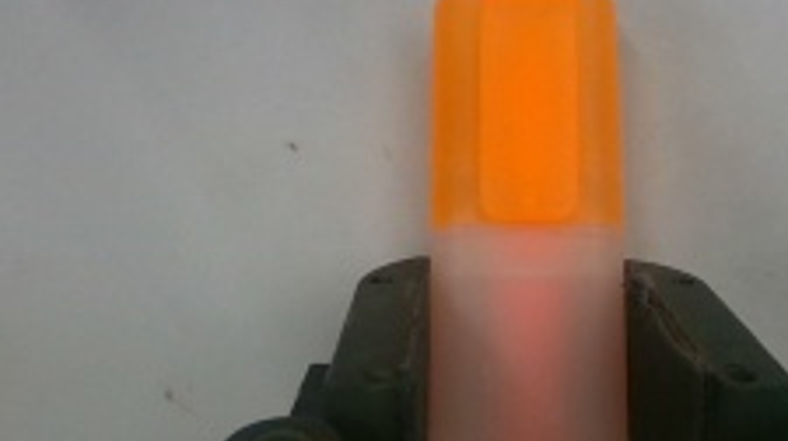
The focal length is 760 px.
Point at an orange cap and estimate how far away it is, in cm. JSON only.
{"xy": [527, 134], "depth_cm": 9.1}
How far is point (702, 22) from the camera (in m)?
0.12
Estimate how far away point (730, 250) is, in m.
0.11
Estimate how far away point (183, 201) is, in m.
0.12
